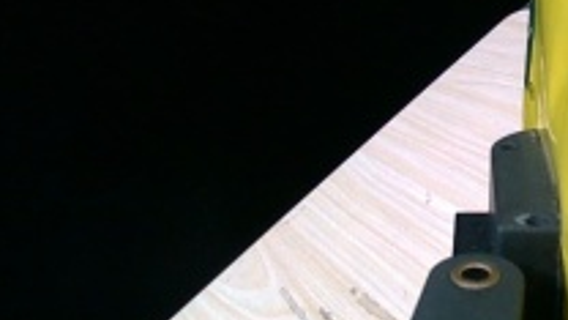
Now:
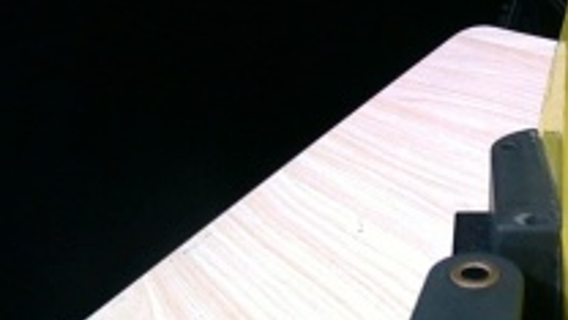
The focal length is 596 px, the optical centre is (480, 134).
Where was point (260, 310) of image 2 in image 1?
[351, 269]
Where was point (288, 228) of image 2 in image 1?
[368, 200]
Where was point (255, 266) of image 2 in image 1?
[344, 233]
